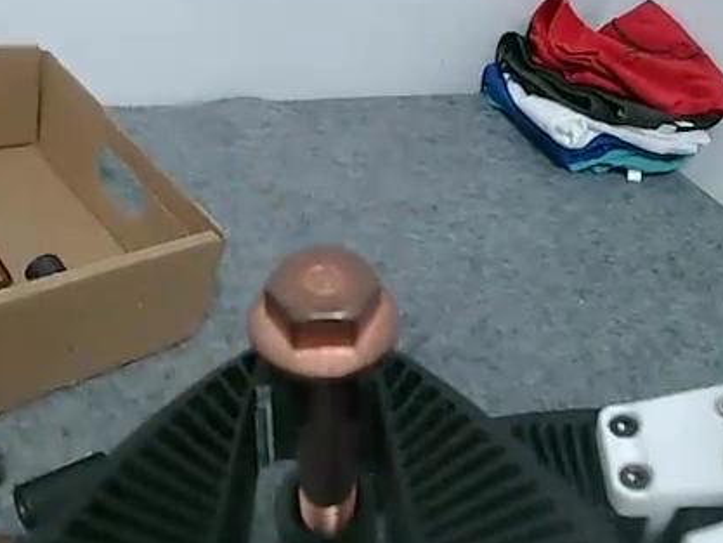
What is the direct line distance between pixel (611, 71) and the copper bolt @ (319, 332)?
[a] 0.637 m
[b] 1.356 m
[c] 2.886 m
a
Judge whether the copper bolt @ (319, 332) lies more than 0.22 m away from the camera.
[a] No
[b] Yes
a
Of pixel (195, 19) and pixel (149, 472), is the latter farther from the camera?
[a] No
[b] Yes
a
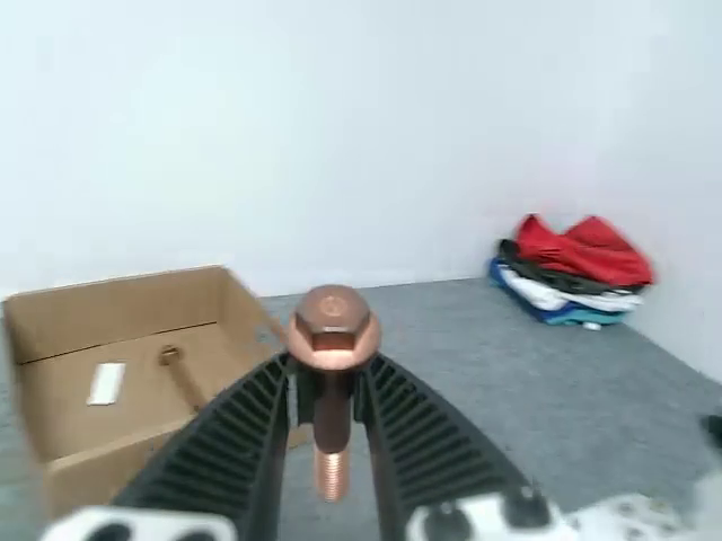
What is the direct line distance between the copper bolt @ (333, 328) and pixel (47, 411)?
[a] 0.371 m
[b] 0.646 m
a
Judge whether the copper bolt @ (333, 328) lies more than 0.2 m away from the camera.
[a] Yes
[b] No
b
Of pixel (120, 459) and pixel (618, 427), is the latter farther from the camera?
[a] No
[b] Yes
b
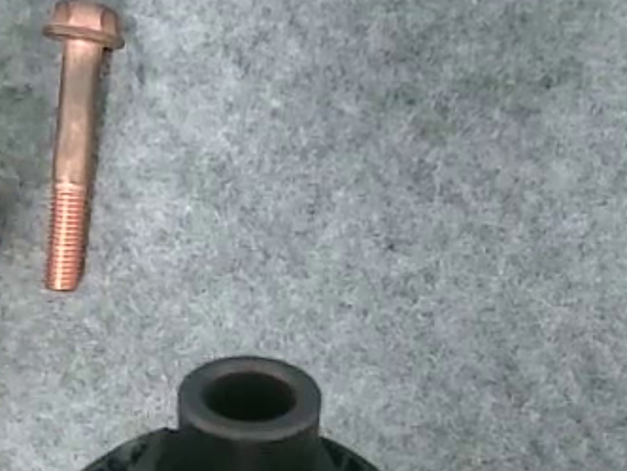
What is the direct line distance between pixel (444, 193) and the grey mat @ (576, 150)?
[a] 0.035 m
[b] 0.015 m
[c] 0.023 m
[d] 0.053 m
a
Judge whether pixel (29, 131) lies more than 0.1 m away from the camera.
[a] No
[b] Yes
b
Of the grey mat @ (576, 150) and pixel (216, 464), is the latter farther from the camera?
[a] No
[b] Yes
a
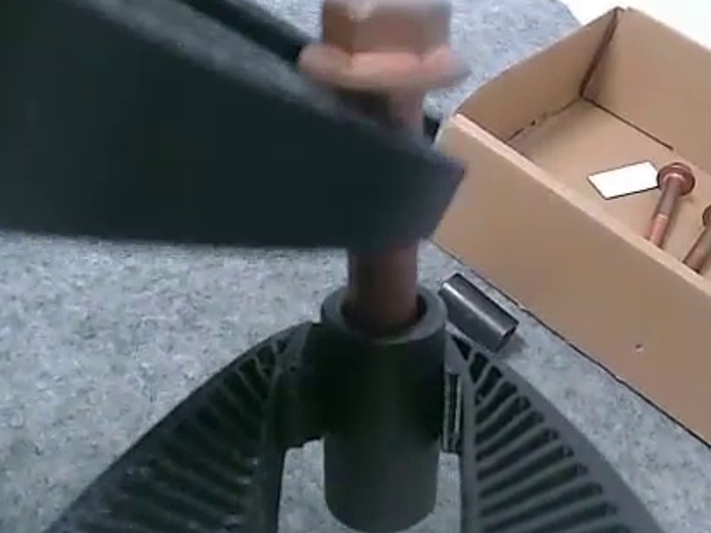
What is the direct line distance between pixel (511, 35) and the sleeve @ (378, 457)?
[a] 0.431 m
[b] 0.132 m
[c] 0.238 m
a
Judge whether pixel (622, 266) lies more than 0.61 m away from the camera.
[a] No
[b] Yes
a
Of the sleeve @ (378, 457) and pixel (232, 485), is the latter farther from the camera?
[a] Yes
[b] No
b
